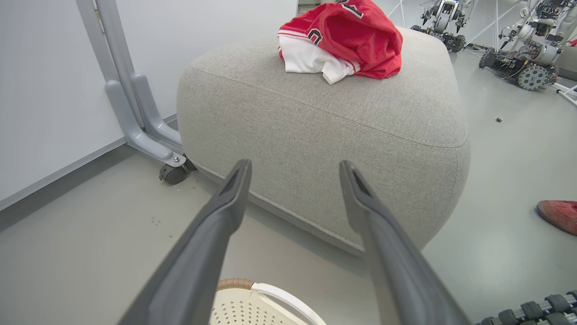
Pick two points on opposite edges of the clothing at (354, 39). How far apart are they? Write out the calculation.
True size ~ 19.4 cm
Edge pixels: (278, 48), (400, 35)
Size in the image = sqrt((400 - 278)**2 + (48 - 35)**2) = 123 px
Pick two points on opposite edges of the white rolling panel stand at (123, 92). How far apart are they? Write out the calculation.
True size ~ 10.6 cm
Edge pixels: (109, 100), (147, 81)
Size in the image = sqrt((147 - 109)**2 + (100 - 81)**2) = 42 px
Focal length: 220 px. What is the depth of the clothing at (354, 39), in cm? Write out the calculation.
Distance = focal length * true size / size in the image = 220 * 19.4 / 123 = 34.7 cm
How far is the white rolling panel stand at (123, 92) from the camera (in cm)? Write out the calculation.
Distance = focal length * true size / size in the image = 220 * 10.6 / 42 = 55.5 cm
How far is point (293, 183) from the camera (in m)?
0.38
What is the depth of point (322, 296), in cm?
42.7
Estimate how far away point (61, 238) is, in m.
0.44
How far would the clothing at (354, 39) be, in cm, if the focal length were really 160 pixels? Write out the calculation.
Distance = focal length * true size / size in the image = 160 * 19.4 / 123 = 25.2 cm
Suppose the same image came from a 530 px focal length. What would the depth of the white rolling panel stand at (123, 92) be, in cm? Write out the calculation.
Distance = focal length * true size / size in the image = 530 * 10.6 / 42 = 133.8 cm
